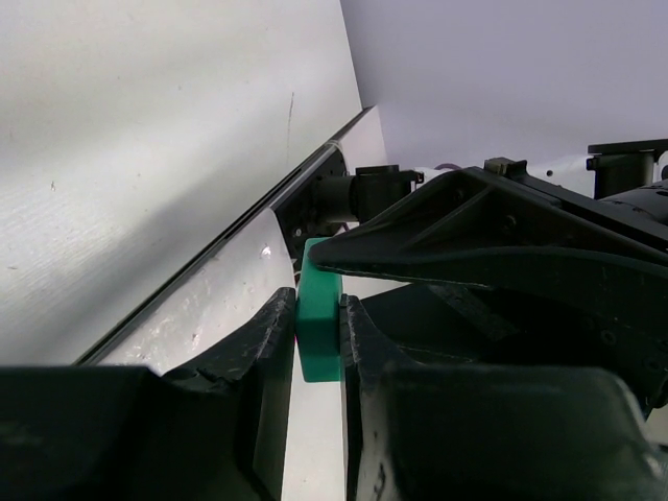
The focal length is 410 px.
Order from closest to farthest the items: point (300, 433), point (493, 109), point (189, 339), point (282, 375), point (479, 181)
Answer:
point (282, 375) → point (479, 181) → point (189, 339) → point (300, 433) → point (493, 109)

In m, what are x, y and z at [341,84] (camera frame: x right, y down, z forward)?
(0.013, -0.274, 0.657)

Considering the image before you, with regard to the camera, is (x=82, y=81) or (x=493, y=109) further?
(x=493, y=109)

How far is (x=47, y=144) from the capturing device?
10.49 inches

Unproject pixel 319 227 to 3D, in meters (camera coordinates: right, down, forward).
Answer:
(-0.019, -0.038, 0.569)

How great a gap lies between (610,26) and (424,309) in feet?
2.003

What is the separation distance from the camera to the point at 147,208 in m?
0.336

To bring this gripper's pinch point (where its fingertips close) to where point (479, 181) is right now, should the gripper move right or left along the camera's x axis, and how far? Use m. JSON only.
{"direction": "right", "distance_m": 0.066}

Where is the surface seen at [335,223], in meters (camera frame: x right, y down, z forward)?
(0.002, -0.044, 0.594)

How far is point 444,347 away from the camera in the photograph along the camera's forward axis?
16.4cm

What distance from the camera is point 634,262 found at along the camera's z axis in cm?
11.6

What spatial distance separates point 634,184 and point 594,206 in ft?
1.104

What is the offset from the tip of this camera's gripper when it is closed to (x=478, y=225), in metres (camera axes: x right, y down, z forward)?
(0.064, -0.028, 0.015)

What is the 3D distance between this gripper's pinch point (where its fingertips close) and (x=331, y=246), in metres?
0.026

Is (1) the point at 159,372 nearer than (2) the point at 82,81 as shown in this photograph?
No

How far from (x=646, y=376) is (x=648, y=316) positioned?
33 millimetres

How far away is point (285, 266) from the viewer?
505 millimetres

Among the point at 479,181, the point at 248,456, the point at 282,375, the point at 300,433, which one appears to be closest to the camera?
the point at 248,456

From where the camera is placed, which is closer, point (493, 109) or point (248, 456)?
point (248, 456)

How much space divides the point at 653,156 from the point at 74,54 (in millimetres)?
520

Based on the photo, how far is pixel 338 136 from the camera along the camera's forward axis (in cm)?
63.8

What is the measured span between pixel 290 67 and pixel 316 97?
0.232ft

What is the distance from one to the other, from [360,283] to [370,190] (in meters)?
0.204

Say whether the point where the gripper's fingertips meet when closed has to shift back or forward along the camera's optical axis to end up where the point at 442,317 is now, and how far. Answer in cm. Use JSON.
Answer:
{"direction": "forward", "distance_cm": 2.9}

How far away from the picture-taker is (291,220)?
50.8 cm

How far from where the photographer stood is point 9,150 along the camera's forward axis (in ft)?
0.811

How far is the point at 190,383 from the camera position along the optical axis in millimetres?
63
